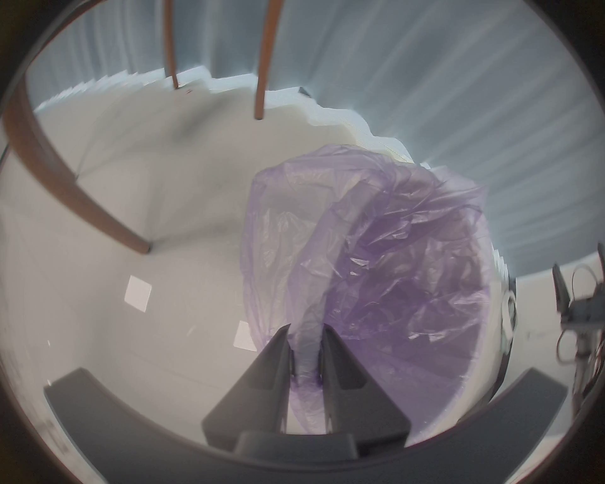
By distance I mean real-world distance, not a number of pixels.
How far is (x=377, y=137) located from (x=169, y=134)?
2.207ft

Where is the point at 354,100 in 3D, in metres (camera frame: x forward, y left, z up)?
(0.427, -0.173, 0.474)

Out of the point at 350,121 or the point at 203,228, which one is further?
the point at 350,121

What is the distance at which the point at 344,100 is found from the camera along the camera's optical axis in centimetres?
41.2

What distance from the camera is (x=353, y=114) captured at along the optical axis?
0.48 metres

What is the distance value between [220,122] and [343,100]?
1.254 ft

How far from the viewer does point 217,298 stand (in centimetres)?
25.6

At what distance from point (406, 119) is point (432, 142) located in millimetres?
125

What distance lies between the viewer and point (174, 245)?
9.83 inches

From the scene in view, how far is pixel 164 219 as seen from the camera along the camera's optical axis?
0.25 m

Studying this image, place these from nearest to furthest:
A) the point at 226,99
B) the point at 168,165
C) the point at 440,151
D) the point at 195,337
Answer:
the point at 195,337
the point at 168,165
the point at 226,99
the point at 440,151

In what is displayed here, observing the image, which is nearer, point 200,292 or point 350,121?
point 200,292

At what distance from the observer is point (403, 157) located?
556 mm

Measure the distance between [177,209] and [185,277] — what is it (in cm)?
13.1

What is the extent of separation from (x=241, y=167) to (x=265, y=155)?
6.7 cm

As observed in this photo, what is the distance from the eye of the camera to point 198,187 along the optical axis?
28.7cm

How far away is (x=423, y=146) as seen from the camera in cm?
45.8

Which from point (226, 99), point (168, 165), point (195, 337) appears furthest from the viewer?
point (226, 99)

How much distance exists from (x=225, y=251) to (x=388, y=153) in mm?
656

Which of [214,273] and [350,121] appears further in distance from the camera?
[350,121]

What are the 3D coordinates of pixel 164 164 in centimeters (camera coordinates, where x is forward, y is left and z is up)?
(27.1, 30.5, 17.2)

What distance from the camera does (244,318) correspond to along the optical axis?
26.2 cm

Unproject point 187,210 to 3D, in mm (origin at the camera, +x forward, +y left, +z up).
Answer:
(271, 222, 62)
